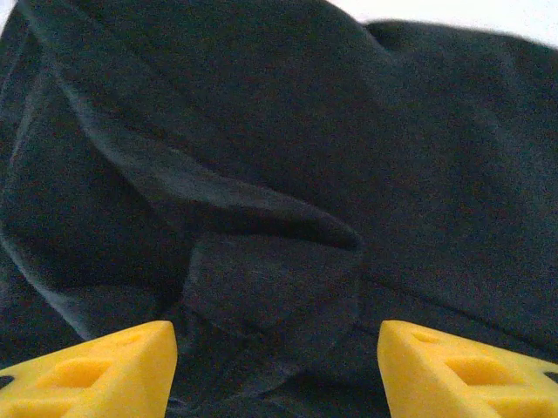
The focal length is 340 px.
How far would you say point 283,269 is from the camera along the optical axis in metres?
0.127

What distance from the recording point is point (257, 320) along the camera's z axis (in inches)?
5.07

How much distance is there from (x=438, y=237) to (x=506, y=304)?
39mm

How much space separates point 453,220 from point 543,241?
3.7 cm

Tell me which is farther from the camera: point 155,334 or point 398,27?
point 398,27

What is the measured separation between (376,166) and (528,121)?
6.4cm

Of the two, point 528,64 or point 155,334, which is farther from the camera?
point 528,64

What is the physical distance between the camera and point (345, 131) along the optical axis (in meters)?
0.141

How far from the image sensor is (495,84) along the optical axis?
0.452 ft

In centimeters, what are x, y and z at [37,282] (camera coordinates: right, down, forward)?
(-9.1, 2.8, 12.9)

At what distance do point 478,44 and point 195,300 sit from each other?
0.151m

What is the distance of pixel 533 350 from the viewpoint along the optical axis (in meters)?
0.142

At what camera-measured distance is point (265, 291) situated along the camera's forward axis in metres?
0.126

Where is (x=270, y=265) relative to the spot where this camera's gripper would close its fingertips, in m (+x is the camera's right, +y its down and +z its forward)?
(-0.002, -0.015, 0.034)

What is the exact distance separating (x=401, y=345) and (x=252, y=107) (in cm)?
10.1

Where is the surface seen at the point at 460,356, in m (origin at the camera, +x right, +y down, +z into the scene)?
(0.038, 0.030, 0.070)

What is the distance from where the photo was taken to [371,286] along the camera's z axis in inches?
5.66

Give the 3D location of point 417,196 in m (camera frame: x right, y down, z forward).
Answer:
(0.060, -0.006, 0.144)

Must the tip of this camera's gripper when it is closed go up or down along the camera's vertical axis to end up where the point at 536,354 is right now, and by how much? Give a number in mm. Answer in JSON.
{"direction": "down", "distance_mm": 25}

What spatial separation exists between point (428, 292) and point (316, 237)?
0.054m

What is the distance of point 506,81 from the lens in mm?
138

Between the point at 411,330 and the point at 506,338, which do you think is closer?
the point at 411,330

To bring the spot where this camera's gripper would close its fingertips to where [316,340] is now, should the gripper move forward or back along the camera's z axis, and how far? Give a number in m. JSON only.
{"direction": "forward", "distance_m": 0.041}

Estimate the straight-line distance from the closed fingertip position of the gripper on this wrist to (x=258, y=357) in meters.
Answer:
0.044

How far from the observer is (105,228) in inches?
5.57
